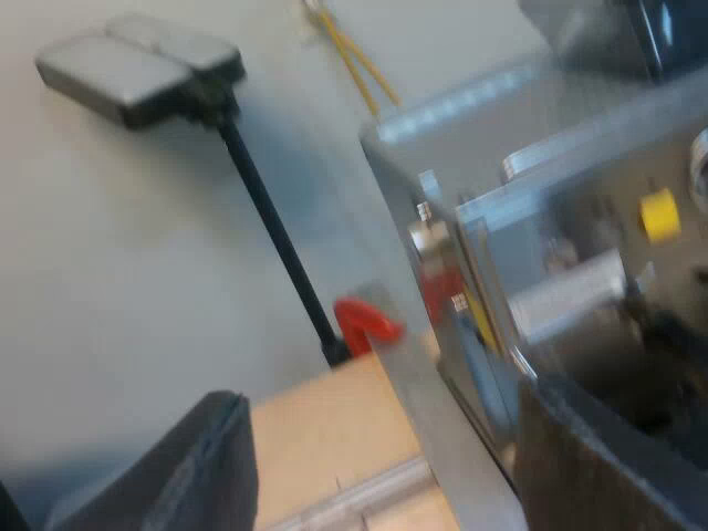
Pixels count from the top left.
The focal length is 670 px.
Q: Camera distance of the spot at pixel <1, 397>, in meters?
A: 1.216
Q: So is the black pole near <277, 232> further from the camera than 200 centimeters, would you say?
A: No
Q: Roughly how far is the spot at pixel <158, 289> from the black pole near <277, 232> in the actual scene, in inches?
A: 12.7
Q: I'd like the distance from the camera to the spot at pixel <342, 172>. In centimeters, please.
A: 119.1
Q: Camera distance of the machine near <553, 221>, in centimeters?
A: 36.6
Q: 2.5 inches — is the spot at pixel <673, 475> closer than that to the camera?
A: No
